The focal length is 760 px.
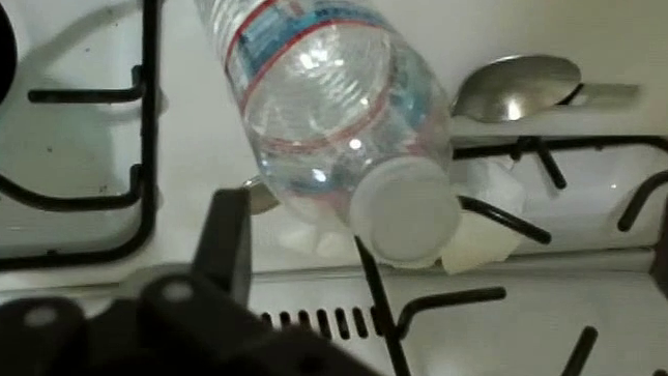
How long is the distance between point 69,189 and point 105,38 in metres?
0.089

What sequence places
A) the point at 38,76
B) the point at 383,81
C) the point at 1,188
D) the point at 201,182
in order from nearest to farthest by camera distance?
the point at 383,81 → the point at 1,188 → the point at 38,76 → the point at 201,182

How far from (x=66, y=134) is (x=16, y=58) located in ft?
0.156

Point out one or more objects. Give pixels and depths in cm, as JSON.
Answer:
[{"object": "spoon", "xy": [520, 86], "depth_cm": 40.5}]

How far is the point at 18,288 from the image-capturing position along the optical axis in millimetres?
409

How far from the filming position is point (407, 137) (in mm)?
207

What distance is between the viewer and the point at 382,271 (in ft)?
1.551

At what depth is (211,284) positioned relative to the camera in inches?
4.72

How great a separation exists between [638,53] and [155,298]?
391mm

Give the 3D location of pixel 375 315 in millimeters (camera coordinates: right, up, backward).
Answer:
(24, -75, -454)

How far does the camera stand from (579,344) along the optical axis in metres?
0.462

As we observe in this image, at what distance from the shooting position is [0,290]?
1.329 ft

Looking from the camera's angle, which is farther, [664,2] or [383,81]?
[664,2]

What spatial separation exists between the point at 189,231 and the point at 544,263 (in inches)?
9.43

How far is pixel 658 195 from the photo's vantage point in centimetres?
50.2

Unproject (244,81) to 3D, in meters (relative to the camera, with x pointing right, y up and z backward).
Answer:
(-0.029, 0.035, -0.243)

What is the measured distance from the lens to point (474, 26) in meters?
0.398

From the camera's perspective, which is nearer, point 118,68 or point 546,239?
point 118,68
